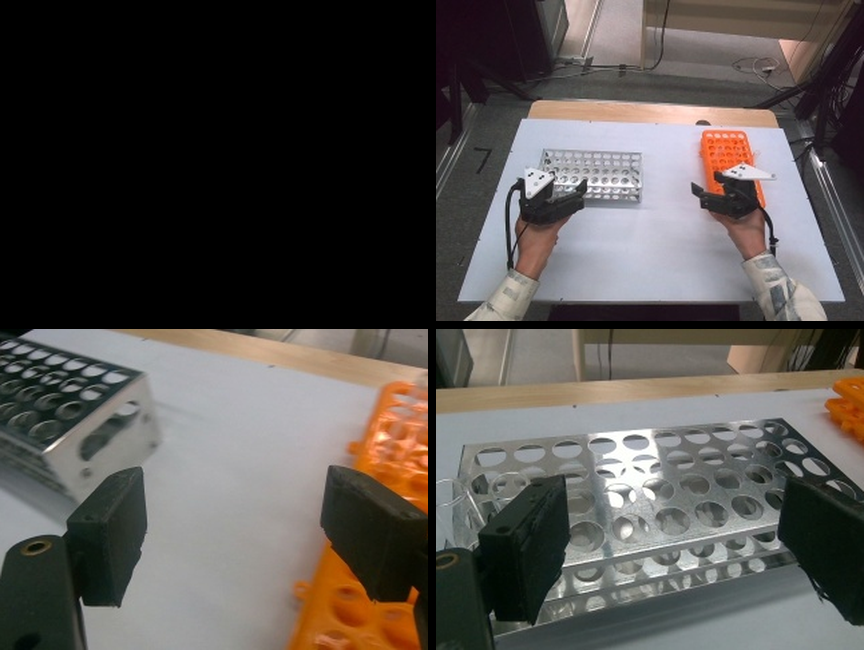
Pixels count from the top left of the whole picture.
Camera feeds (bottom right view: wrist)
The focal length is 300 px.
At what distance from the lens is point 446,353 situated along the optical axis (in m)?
1.303

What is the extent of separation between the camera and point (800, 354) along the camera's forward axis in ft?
5.339

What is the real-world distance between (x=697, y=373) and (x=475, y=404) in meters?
1.857

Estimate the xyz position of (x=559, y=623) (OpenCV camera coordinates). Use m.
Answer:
(-0.057, 0.085, 0.186)

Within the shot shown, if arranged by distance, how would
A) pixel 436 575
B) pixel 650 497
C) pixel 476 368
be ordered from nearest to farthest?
pixel 436 575 → pixel 650 497 → pixel 476 368

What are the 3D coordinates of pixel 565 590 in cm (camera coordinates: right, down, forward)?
(-4.5, 5.4, 15.6)

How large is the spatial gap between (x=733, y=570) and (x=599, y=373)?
5.211ft

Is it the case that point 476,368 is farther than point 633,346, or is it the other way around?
point 633,346

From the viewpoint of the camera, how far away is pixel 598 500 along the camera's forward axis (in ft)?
0.534

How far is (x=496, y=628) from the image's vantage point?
162 mm

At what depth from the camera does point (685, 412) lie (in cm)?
38.2

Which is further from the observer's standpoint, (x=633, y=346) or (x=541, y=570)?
(x=633, y=346)

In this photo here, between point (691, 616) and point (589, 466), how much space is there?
0.119m

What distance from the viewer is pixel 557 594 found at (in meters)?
0.155

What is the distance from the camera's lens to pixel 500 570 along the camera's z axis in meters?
0.065

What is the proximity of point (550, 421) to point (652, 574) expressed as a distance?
0.241 metres

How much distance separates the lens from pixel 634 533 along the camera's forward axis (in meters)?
0.152

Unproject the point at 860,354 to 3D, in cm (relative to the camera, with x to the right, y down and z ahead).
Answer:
(88.4, -56.9, 125.5)

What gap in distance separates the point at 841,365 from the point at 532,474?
1.593m

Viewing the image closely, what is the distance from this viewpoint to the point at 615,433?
0.210 metres

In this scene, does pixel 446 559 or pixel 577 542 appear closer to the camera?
pixel 446 559

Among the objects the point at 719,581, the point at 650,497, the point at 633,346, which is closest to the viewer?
the point at 650,497
